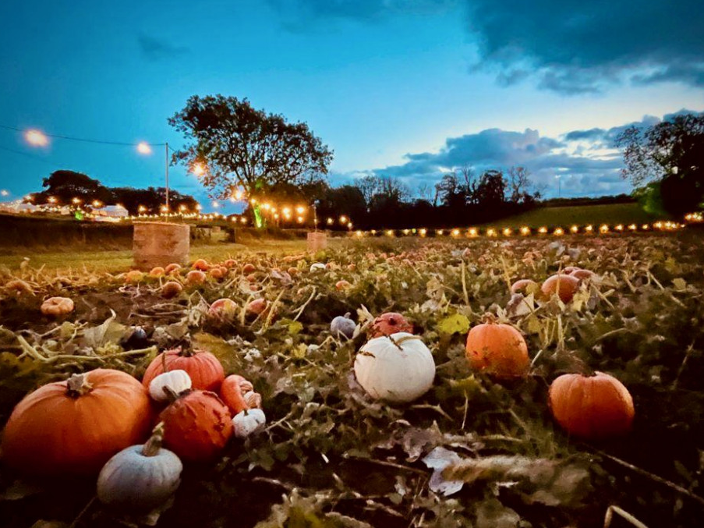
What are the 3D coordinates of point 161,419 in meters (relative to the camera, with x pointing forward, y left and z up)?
(1.48, 0.69, -0.56)

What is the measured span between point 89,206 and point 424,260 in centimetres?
7874

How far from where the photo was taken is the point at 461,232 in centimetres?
3125

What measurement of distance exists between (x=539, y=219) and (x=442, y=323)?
1571 inches

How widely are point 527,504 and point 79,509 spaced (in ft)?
4.46

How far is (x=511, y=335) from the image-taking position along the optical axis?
6.22 ft

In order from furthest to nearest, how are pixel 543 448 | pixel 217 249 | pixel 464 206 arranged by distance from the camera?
pixel 464 206 > pixel 217 249 > pixel 543 448

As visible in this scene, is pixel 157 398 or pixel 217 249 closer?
pixel 157 398

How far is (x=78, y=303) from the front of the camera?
4.15m

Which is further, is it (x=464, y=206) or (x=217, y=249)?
(x=464, y=206)

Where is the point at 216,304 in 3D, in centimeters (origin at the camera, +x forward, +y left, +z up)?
(340, 113, -34)

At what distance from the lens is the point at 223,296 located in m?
4.17

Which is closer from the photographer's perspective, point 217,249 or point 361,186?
point 217,249

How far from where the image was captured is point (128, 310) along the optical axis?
399 centimetres

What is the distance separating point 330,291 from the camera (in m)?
3.66

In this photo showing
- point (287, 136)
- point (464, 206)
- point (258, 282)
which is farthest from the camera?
point (464, 206)

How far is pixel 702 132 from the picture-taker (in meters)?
31.6

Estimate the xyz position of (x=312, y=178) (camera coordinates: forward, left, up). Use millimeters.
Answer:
(38814, 3816, 8331)

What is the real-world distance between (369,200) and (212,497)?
205ft

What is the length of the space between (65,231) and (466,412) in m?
13.6

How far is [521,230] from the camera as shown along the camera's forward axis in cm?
2702

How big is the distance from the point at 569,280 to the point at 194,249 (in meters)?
13.4

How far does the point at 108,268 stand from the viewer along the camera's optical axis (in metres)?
7.67
